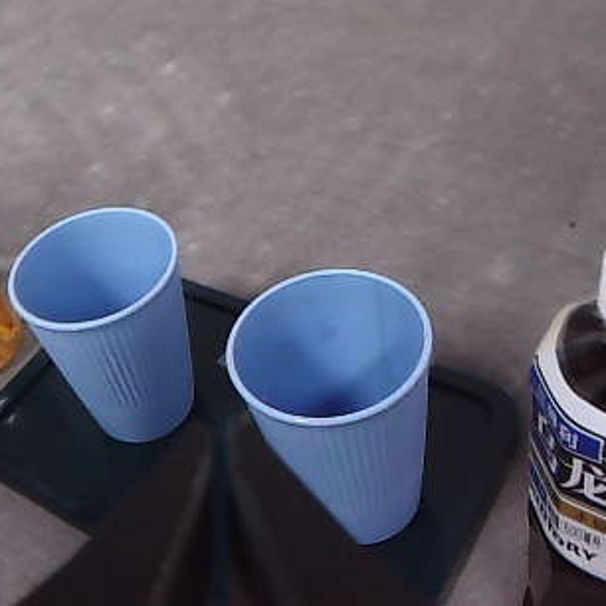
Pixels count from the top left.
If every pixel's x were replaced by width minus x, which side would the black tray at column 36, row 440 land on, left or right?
right
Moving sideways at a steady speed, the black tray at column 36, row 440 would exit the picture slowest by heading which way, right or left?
right
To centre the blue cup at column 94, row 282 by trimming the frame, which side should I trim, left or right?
right
